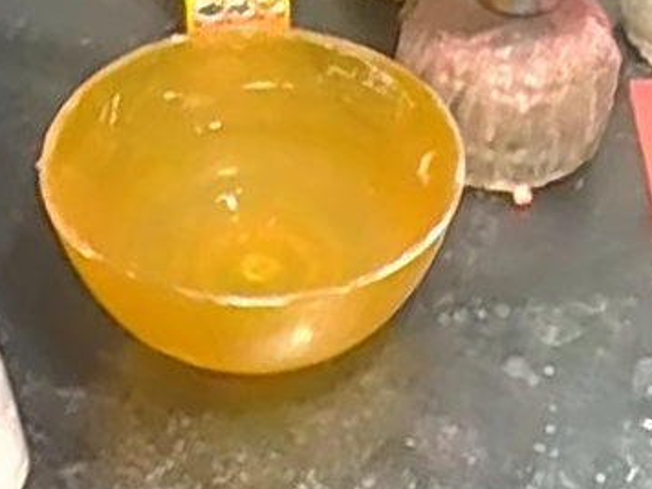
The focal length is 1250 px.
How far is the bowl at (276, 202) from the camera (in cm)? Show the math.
Edges: (38, 188), (464, 188)
Real size ≈ 12.5 cm
Size in pixels = 464 − 38 = 426 px
Distance from the camera = focal length × real size ÷ size in pixels = 1250 × 12.5 ÷ 426 = 36.7 cm
